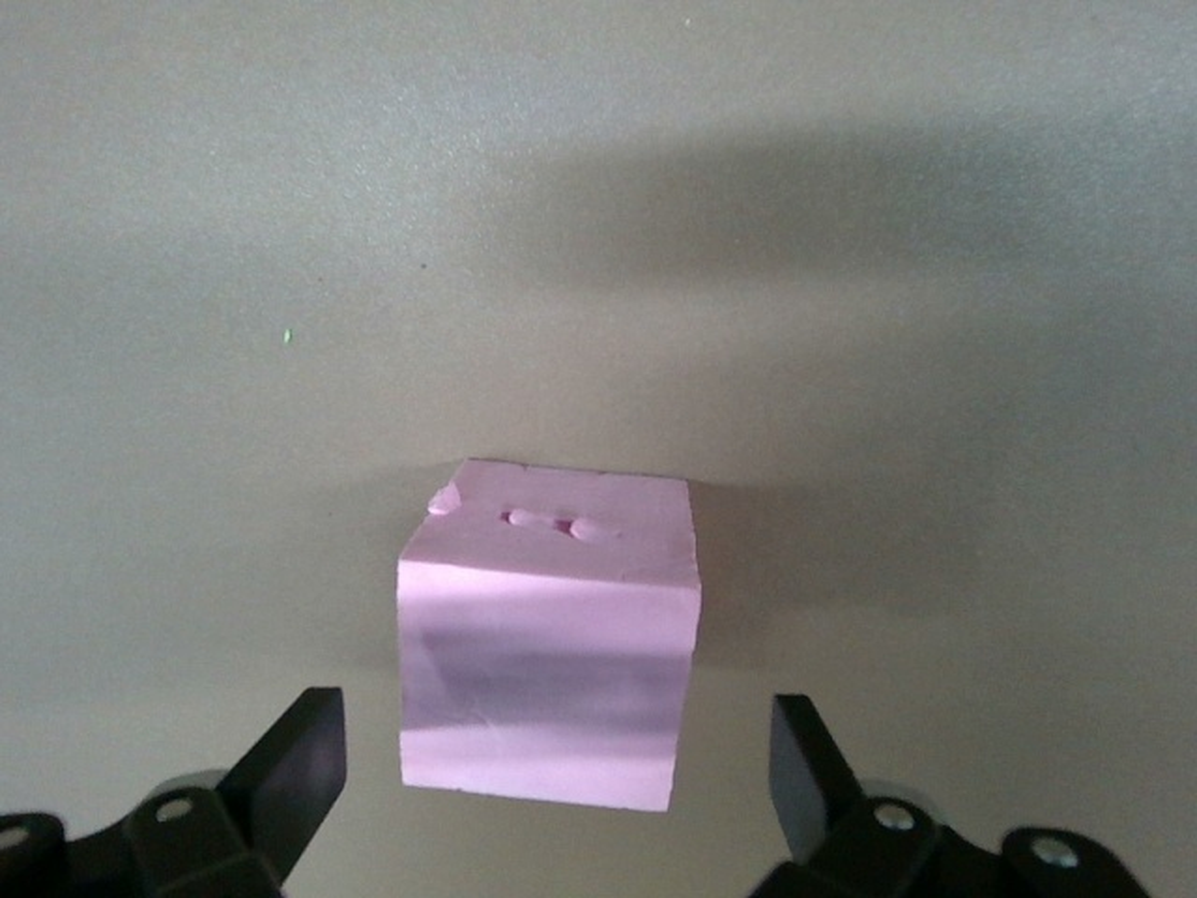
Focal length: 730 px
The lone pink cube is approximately 6 centimetres in width.
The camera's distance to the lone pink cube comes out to 15 centimetres.
